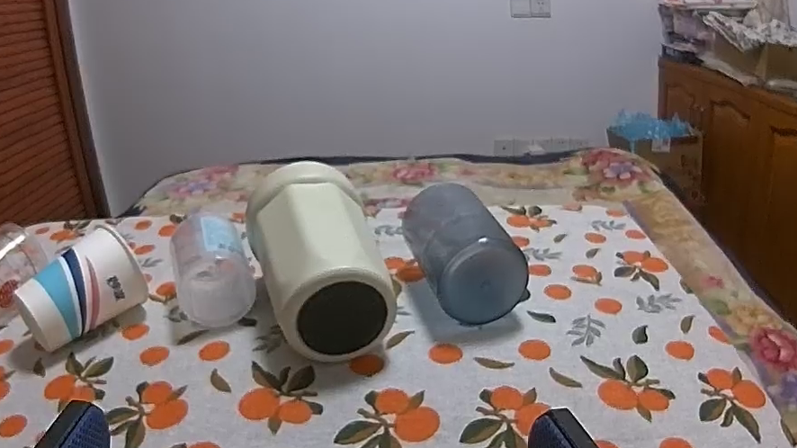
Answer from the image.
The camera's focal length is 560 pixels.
Q1. If the photo is rotated 180 degrees, on which side of the blue-grey tumbler at 465,254 does the cream flask at 320,265 appear, right or left?
(A) left (B) right
A1. B

Q2. Counting objects from the left edge of the photo, would the cream flask at 320,265 be counted before the blue-grey tumbler at 465,254?
(A) yes (B) no
A2. A

